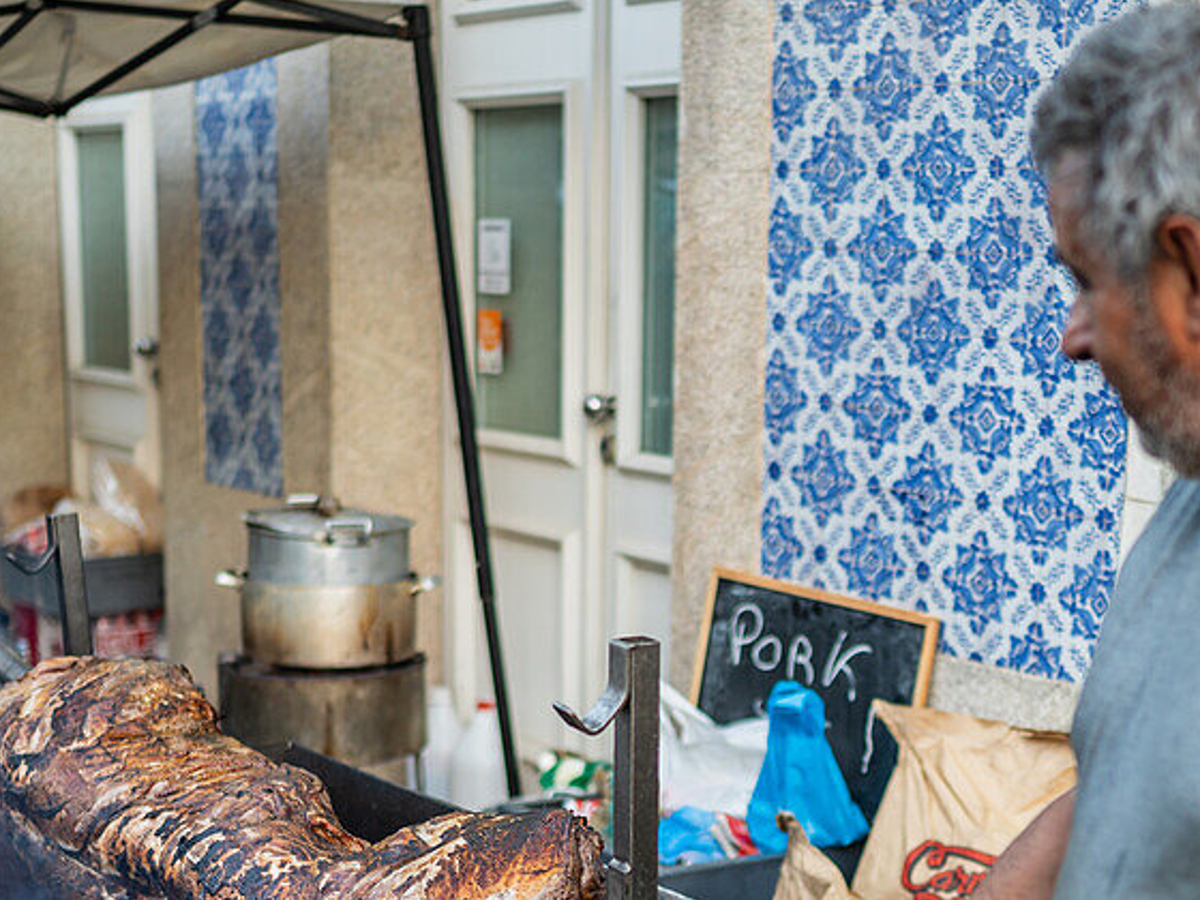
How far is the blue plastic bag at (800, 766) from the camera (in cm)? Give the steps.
Opposite edges: (778, 682), (840, 847)
Physical size ~ 39.2 cm
Apparent size = sqrt((840 - 778)**2 + (847 - 682)**2) = 176 px
Focal length ~ 1850 px
Distance from the camera = focal length * physical size / apparent size = 1850 * 39.2 / 176 = 412.0 cm
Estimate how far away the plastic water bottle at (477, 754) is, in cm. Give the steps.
Opposite edges: (477, 702), (485, 809)
Physical size ~ 32.6 cm
Apparent size = sqrt((485 - 477)**2 + (809 - 702)**2) = 107 px
Distance from the camera = focal length * physical size / apparent size = 1850 * 32.6 / 107 = 563.6 cm
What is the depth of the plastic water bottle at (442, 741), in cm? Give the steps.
Opposite edges: (445, 685), (432, 796)
Physical size ~ 34.4 cm
Apparent size = sqrt((445 - 432)**2 + (796 - 685)**2) = 112 px
Distance from the camera = focal length * physical size / apparent size = 1850 * 34.4 / 112 = 568.2 cm
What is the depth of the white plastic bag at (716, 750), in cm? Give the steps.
Opposite edges: (665, 681), (665, 814)
Physical size ~ 32.0 cm
Apparent size = 814 - 681 = 133 px
Distance from the camera = focal length * physical size / apparent size = 1850 * 32.0 / 133 = 445.1 cm
